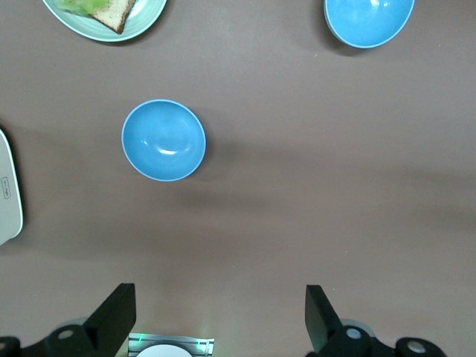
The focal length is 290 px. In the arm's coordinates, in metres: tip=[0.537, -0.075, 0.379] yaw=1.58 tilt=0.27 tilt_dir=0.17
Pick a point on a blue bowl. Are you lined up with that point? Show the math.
Blue bowl: at (164, 143)
Where the gripper would land: (224, 143)
Offset right in the picture ≈ -0.104 m
Offset up in the picture ≈ 0.007 m
Picture right, in the arm's axes = (cos(yaw), sin(yaw)) = (cos(1.58), sin(1.58)) = (-0.009, 1.000)
Picture up, in the arm's axes = (-sin(yaw), cos(yaw)) = (-1.000, -0.009)
Move = offset right · picture right + offset up · picture up = -0.104 · (-0.009, 1.000) + 0.007 · (-1.000, -0.009) = (-0.006, -0.104) m
New position = tip + move = (0.537, -0.075) + (-0.006, -0.104) = (0.531, -0.179) m
Length of the move = √((-0.006)² + (-0.104)²) = 0.104 m
Lined up (within 0.02 m)? 0.104 ≥ 0.02, so no
